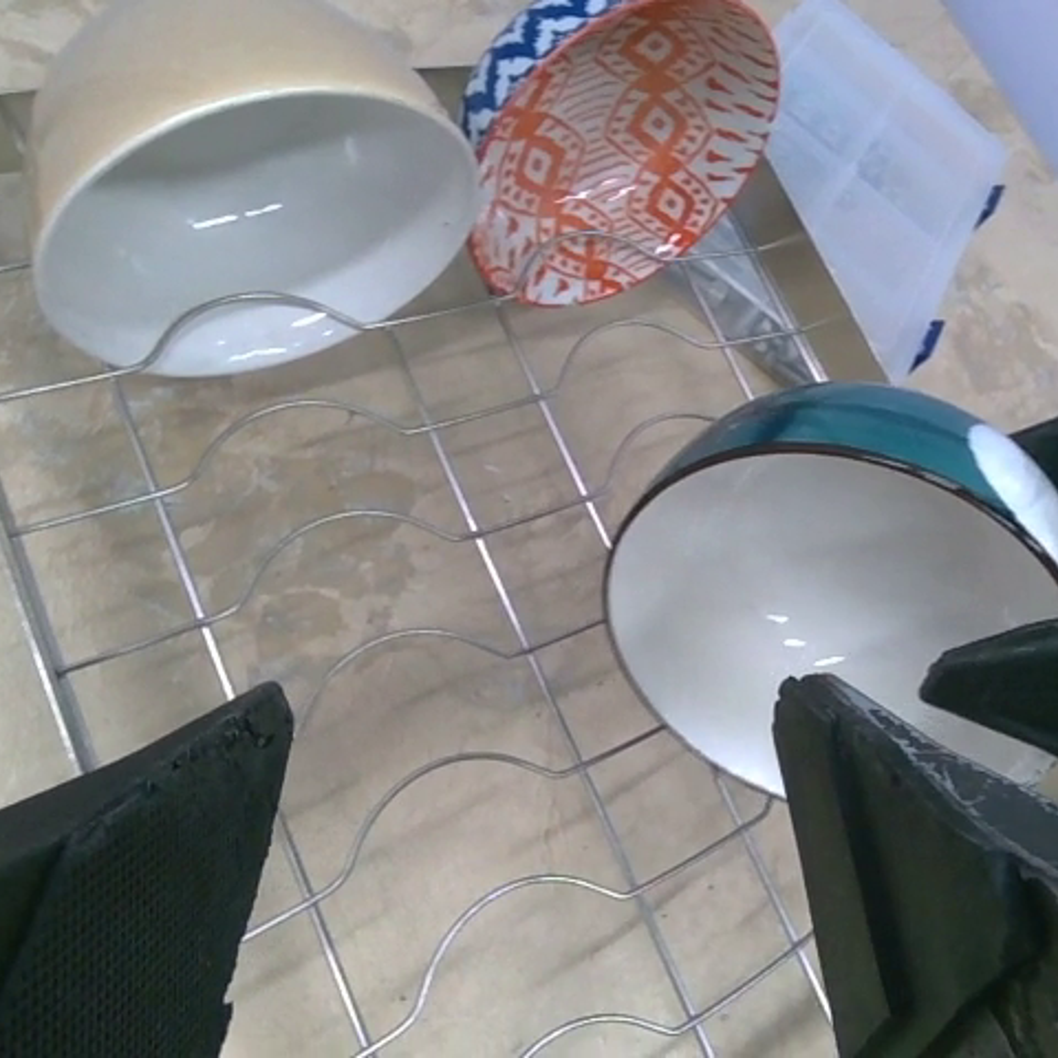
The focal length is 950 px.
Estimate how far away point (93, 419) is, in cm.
30.0
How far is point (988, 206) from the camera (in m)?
0.468
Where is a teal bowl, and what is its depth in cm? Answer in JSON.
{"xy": [849, 534], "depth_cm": 21.3}
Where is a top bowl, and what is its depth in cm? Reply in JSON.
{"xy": [252, 164], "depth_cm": 25.8}
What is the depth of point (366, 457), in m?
0.334
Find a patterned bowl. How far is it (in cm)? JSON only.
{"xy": [622, 93], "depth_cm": 33.8}
